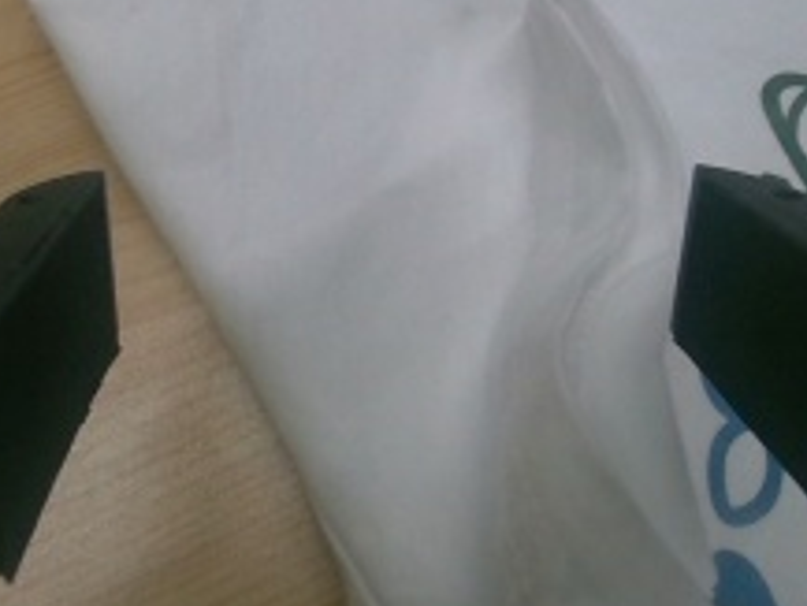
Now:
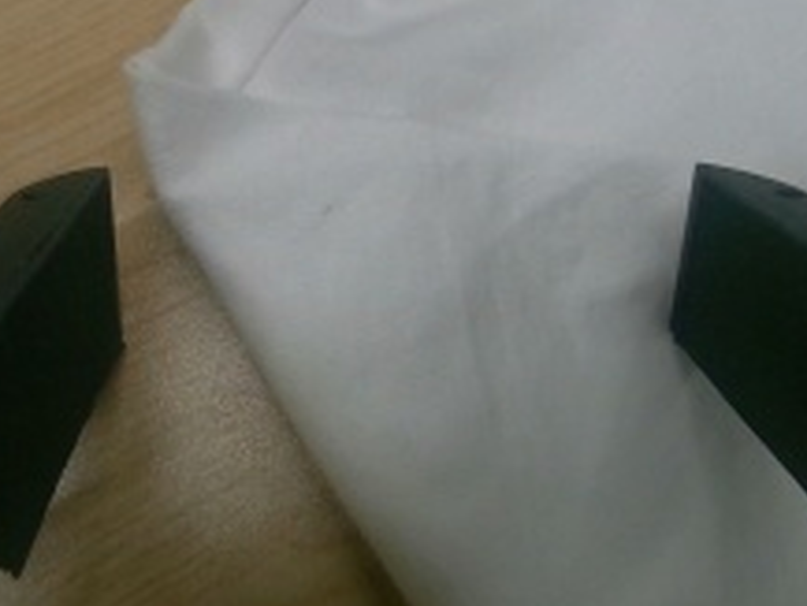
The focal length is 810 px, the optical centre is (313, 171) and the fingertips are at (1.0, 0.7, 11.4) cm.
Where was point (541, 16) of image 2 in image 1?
out of view
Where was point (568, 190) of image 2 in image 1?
[304, 7]
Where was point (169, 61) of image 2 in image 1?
out of view
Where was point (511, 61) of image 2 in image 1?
out of view
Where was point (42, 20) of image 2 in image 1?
out of view
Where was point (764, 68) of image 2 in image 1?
out of view
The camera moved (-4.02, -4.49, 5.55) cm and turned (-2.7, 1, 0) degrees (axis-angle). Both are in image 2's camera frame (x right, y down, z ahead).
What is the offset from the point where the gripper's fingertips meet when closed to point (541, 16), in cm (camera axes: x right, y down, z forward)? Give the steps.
Match in image 1: out of view, so can't triangulate
Estimated depth: about 12.3 cm
Right of the camera = (x - centre x) * depth / focal length = (541 - 313) * 12.3 / 810 = 3.5 cm
Down from the camera = (y - centre y) * depth / focal length = (16 - 171) * 12.3 / 810 = -2.4 cm
From the fingertips = (right, down, depth) - fingertips = (3.5, -2.4, 12.3) - (1.0, 0.7, 11.4) = (2.5, -3.1, 0.9) cm
Is that point where the fingertips would close? no
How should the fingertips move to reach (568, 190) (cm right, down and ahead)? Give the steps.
Match in image 1: (304, 7)
Lens distortion: small
Corrected for the turn = (304, 7) rotated by (2.7, -1, 0) degrees = (290, -33)
Shift in x = 290 - 568 = -278 px
Pixels from centre = 290 - 313 = -23 px
Depth = (focal length * move right - pixels from centre * move ahead) / shift = (810 * (-4.02) - (-23) * 5.55) / (-278) = (-3256.2 - (-127.65)) / (-278) = -3128.55 / (-278) = 11.3 cm
Right of the camera = (x - centre x) * depth / focal length = (568 - 313) * 11.3 / 810 = 3.6 cm
Down from the camera = (y - centre y) * depth / focal length = (190 - 171) * 11.3 / 810 = 0.3 cm
From the fingertips = (right, down, depth) - fingertips = (3.6, 0.3, 11.3) - (1.0, 0.7, 11.4) = (2.6, -0.4, -0.1) cm
Is that point where the fingertips would close? maybe
